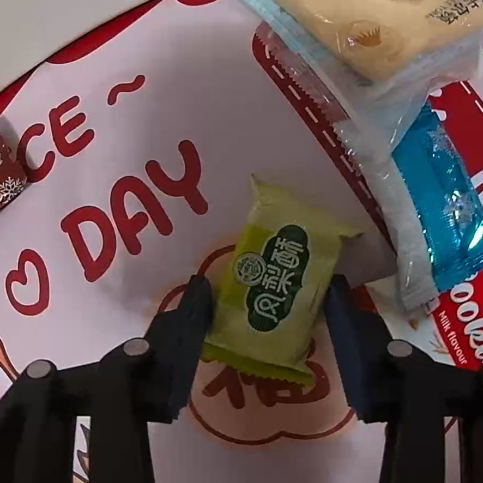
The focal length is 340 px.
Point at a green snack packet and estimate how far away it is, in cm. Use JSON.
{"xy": [275, 282], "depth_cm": 11.2}
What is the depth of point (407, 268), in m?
0.110
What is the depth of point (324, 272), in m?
0.114
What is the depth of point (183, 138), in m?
0.139
